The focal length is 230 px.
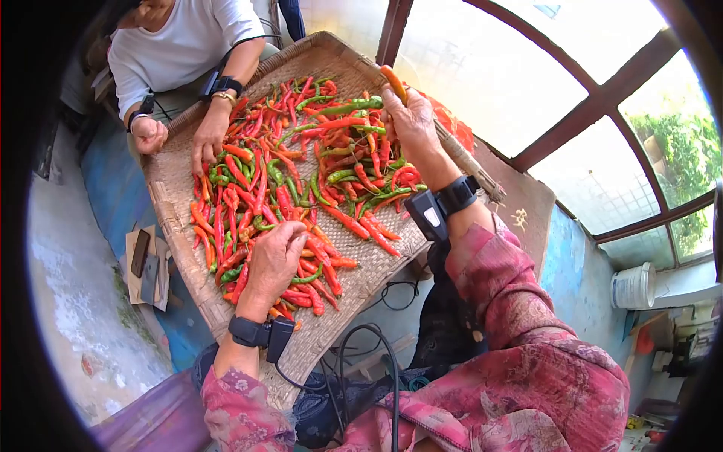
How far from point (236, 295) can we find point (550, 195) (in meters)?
1.406

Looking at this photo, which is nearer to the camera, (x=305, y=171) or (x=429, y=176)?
(x=429, y=176)

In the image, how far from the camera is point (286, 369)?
1.012 feet

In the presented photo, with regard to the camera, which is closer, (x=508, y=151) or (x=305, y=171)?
(x=305, y=171)

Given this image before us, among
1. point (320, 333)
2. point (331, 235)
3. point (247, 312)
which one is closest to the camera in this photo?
point (247, 312)

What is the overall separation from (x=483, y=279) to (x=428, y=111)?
23.4cm

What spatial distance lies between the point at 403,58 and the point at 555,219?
116.3 centimetres

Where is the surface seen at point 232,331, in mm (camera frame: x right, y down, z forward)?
(-188, 127, 231)

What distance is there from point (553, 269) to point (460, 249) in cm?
104.2

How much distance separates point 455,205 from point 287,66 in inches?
22.04

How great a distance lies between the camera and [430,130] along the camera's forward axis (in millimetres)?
267

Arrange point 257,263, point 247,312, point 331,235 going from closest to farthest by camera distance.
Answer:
1. point 247,312
2. point 257,263
3. point 331,235

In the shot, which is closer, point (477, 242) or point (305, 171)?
point (477, 242)

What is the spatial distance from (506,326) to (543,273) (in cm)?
98.6

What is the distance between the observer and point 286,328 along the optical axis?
0.912 ft

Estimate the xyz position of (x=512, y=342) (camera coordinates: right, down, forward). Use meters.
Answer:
(0.147, 0.123, 0.205)

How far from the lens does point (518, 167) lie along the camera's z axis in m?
1.037

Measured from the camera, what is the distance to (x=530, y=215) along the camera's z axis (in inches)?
38.93

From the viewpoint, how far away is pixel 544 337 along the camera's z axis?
0.172 metres

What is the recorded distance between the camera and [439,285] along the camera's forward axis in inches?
15.52

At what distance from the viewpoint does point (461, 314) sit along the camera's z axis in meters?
0.356

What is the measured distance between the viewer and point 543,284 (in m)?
0.921

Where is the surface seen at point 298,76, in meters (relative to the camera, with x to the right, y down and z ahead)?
(-0.228, -0.432, 0.511)
